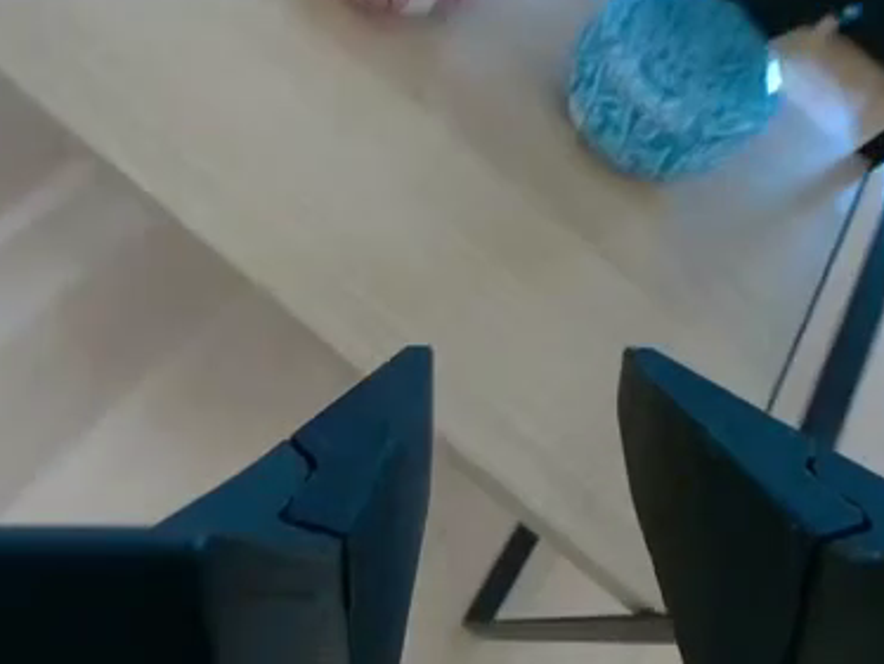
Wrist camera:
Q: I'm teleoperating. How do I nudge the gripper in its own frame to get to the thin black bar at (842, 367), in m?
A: right 0.093 metres, then down 0.044 metres, then forward 0.084 metres
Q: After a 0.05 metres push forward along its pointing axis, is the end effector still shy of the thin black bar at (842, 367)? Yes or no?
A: yes
